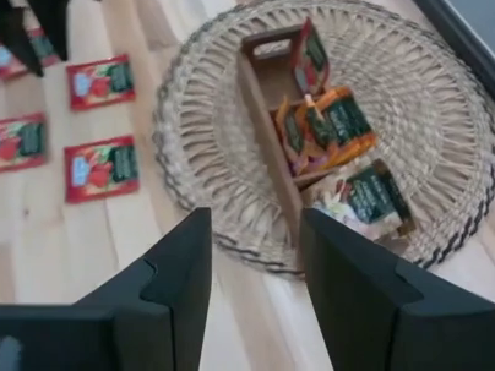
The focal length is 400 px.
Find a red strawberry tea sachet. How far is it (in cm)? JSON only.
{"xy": [101, 163], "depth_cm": 41.4}
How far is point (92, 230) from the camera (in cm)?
38.5
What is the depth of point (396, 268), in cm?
7.0
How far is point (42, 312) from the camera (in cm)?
3.5
